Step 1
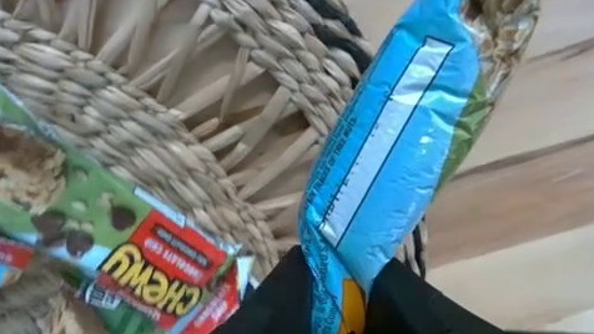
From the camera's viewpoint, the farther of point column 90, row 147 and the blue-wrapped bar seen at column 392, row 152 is point column 90, row 147.
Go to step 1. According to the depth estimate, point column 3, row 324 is 15.2 centimeters from the camera.
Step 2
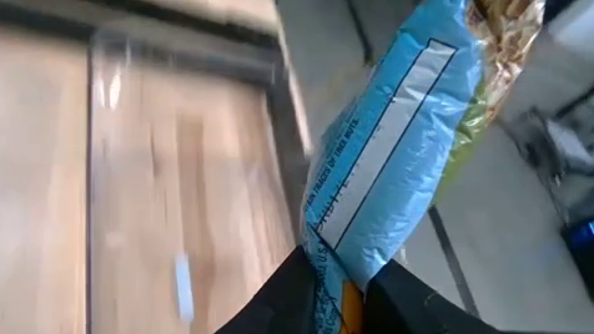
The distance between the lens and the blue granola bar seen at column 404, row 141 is 8.4 centimeters.
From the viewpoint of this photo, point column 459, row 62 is 8.1 centimeters away.
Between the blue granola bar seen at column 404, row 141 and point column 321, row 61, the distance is 207.7 centimeters.
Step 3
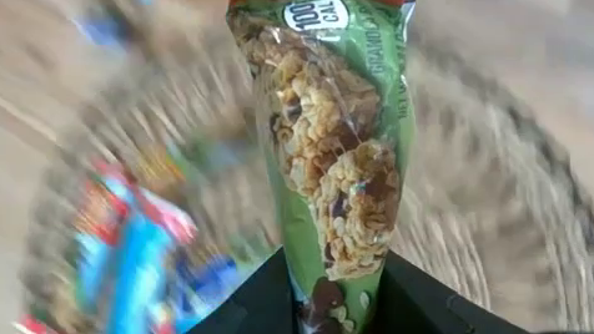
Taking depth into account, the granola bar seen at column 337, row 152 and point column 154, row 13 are 26.6 centimeters apart.
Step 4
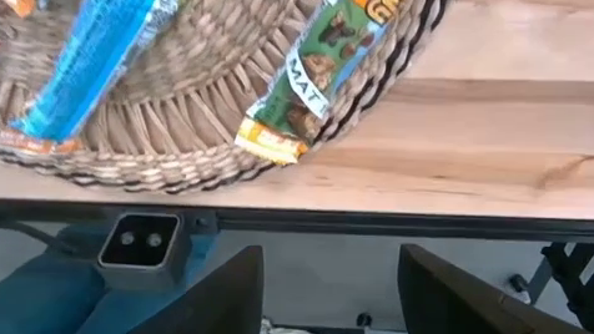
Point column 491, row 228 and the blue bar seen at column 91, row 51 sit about 26.7 centimeters from each other.
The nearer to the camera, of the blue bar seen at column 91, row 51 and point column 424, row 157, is the blue bar seen at column 91, row 51.
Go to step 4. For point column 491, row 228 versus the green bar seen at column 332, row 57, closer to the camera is the green bar seen at column 332, row 57.
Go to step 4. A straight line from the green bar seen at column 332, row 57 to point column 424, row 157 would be 10.4 centimeters long.
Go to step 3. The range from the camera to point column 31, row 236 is 30.7 centimeters.
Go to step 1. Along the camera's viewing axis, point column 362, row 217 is 8.6 centimeters out.
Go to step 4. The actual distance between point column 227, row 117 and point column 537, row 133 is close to 18.0 centimeters.
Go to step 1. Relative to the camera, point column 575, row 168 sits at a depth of 17.7 centimeters.
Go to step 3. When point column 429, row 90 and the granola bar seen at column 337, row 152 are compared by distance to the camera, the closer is the granola bar seen at column 337, row 152.
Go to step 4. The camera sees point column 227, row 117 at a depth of 24.4 centimeters.
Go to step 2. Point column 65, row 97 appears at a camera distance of 31.5 centimeters.
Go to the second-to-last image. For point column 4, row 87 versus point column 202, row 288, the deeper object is point column 4, row 87.
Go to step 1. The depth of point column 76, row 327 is 13.4 centimeters.
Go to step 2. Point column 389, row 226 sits 8.6 centimeters from the camera.
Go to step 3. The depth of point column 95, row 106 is 29.8 centimeters.
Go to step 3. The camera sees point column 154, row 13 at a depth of 29.0 centimeters.
